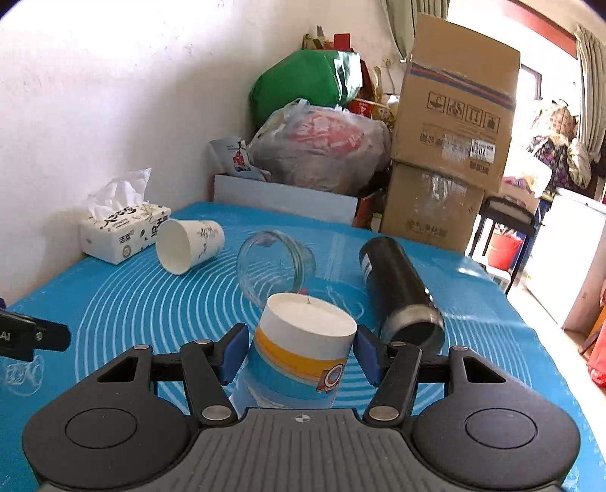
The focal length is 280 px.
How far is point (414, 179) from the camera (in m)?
0.625
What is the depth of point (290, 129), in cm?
68.6
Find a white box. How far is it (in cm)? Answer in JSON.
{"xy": [331, 207], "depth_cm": 62.8}
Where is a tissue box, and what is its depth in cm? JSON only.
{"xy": [112, 240], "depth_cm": 30.9}
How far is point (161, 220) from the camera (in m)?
0.402
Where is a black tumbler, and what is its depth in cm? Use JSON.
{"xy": [409, 316], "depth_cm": 22.6}
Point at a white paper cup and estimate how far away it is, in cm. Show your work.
Position in the image: (186, 243)
Endpoints: (189, 269), (191, 220)
Apparent span = sqrt((191 - 189)^2 + (269 - 220)^2) = 49 px
True span: about 5.8 cm
Distance from the camera = focal length * true span / apparent span = 280 * 5.8 / 49 = 33.1 cm
